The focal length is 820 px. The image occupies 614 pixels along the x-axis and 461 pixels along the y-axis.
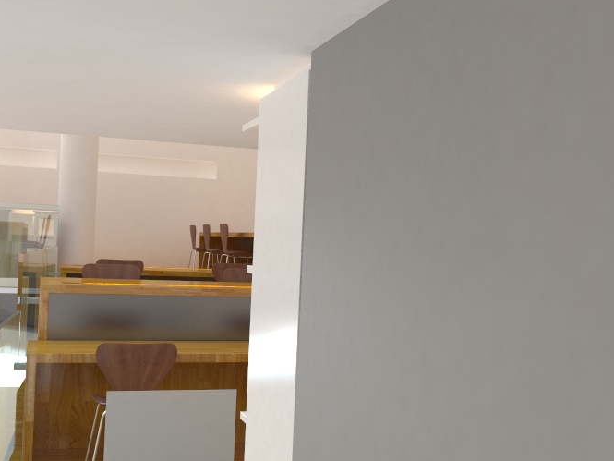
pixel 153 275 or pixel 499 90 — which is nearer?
pixel 499 90

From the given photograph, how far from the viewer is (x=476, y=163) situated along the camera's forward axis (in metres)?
0.88

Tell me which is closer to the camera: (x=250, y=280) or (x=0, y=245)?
(x=250, y=280)

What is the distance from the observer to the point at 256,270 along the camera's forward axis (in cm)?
176

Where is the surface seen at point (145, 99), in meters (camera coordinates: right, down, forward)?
(-0.40, -0.33, 2.04)

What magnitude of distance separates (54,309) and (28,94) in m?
2.77

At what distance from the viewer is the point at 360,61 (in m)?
1.22

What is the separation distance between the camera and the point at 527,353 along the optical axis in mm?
772

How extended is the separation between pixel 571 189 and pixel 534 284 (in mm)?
100

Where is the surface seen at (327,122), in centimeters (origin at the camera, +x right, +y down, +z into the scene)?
(3, -18, 135)

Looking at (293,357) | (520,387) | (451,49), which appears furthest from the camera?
(293,357)

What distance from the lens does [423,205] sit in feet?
3.28

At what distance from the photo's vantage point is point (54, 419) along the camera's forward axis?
4554mm

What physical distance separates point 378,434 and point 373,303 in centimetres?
18

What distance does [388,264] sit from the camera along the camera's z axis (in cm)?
109

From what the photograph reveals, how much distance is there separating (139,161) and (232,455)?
9.16m

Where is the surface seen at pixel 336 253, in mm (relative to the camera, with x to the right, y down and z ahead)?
(46, 36, 1283)

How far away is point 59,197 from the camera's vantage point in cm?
945

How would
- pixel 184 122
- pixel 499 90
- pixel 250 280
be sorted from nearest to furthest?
pixel 499 90
pixel 184 122
pixel 250 280

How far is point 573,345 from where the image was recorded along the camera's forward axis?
2.32 ft

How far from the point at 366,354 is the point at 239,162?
428 inches

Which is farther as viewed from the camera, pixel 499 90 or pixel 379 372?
pixel 379 372

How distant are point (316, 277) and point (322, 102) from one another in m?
0.30
